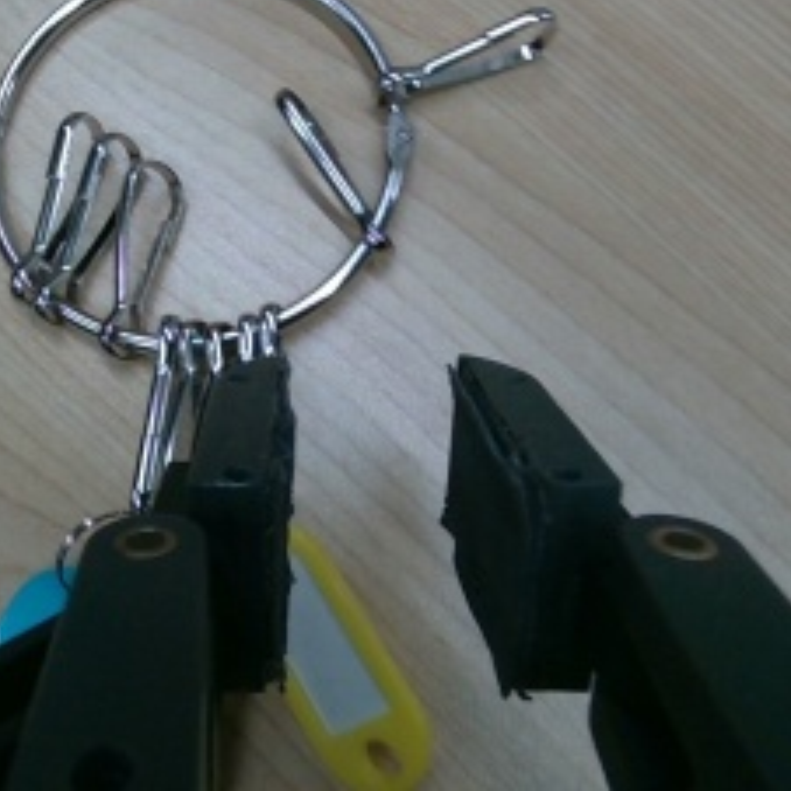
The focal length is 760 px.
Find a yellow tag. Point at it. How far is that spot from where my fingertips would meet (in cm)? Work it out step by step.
Where the fingertips would meet: pixel (367, 414), depth ≈ 11.2 cm
Yellow tag: pixel (351, 698), depth ≈ 12.4 cm
Ahead = object depth − fingertip depth = 12.4 − 11.2 = 1.2 cm
Right of the fingertips ≈ -0.1 cm
Down from the fingertips ≈ 4.7 cm
Straight-line distance = √(ahead² + right² + down²) = √(1.2² + (-0.1)² + 4.7²) = 4.9 cm
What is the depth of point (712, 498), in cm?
13.6
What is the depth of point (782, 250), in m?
0.147
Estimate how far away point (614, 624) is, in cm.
7.0
